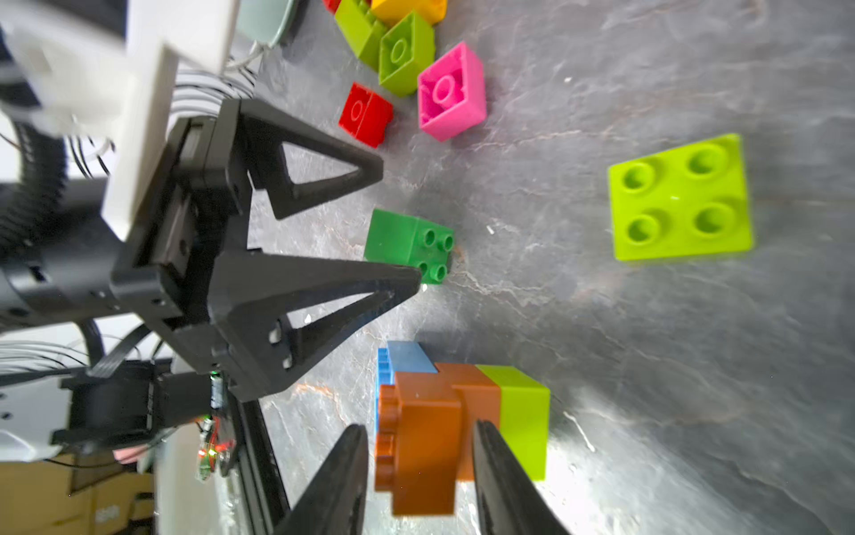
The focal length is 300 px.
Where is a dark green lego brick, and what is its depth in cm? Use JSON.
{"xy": [408, 240], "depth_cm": 15.4}
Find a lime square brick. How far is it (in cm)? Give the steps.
Pixel: (363, 30)
Opposite edges: (348, 44), (378, 19)
Size in pixels = √((378 - 348)² + (44 - 19)²) = 39 px
Actual size ≈ 2.6 cm
Distance = focal length · actual size / size in pixels = 300 · 2.6 / 39 = 20.0 cm
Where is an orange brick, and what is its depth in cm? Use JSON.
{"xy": [479, 393], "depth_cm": 10.8}
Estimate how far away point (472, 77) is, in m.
0.152
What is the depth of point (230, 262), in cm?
9.4
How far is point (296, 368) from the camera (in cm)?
12.8
